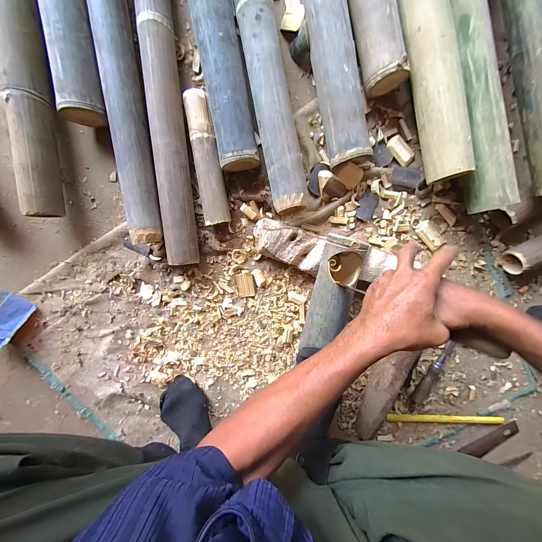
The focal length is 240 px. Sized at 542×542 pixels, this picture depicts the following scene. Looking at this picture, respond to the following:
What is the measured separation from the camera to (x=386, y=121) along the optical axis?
0.485 m

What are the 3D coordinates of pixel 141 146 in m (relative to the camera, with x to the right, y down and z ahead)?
(-0.233, -0.224, 0.430)

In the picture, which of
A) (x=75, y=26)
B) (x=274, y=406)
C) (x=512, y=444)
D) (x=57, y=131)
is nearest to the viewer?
(x=274, y=406)

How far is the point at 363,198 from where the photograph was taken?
500mm

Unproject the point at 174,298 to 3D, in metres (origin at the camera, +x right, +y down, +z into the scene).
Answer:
(-0.211, 0.060, 0.522)

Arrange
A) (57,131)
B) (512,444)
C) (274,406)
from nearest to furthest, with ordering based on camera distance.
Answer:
1. (274,406)
2. (57,131)
3. (512,444)

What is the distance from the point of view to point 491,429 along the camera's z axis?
596 millimetres

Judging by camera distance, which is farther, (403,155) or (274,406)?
(403,155)

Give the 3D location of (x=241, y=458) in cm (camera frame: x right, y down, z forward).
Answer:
(-3.0, 18.7, 23.8)

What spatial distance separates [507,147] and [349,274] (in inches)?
13.46

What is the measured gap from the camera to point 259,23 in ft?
1.288

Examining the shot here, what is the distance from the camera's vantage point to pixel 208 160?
0.447 meters

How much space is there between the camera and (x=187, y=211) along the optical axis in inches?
17.86

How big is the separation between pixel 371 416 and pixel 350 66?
26.77 inches

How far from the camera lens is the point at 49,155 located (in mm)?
439

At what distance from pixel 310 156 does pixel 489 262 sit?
1.512ft

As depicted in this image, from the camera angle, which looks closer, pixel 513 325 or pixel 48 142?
pixel 513 325

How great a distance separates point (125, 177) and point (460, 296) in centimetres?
54.4

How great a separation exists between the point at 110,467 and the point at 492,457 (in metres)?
0.859

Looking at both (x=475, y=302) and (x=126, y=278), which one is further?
(x=126, y=278)

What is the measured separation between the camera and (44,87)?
42.5 cm

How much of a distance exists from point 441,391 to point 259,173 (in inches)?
26.23

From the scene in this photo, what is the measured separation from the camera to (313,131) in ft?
1.591
